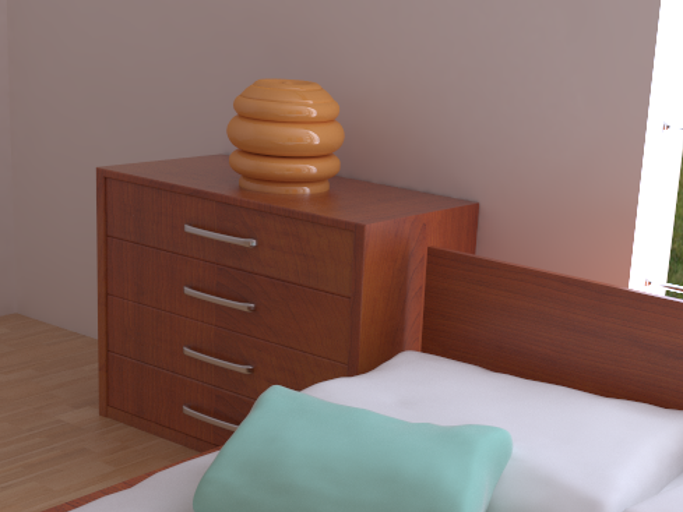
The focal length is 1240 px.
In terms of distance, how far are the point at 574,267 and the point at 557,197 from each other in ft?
0.51

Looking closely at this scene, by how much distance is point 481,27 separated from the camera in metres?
2.73

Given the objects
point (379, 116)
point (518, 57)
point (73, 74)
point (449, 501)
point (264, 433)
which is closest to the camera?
point (449, 501)

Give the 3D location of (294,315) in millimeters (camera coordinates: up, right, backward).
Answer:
(-129, -100, -2651)

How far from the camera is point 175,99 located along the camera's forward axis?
337 cm

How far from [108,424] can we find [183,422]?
0.24 meters

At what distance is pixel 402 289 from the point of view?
2623 millimetres

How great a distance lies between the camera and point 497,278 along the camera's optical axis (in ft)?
8.15

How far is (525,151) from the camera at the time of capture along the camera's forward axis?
269 centimetres

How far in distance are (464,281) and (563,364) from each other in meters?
0.28

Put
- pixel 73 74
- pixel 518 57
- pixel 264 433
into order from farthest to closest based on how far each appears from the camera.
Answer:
pixel 73 74
pixel 518 57
pixel 264 433

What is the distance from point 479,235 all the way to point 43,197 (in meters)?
1.56

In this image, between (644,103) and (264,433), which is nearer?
(264,433)

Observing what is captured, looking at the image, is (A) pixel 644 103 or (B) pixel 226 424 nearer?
(A) pixel 644 103

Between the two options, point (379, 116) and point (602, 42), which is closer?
point (602, 42)

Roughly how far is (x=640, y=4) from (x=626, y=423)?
0.89 metres

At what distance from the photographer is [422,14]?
2821 millimetres

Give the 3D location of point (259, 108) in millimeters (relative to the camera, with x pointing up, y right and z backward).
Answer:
(318, -176, -2728)

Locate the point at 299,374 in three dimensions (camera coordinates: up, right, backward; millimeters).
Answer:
(-256, -89, -2666)

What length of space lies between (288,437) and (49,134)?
213cm

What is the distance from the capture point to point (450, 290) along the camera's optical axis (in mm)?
2567

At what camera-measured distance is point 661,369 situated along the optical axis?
228cm

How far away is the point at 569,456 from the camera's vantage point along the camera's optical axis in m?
1.95
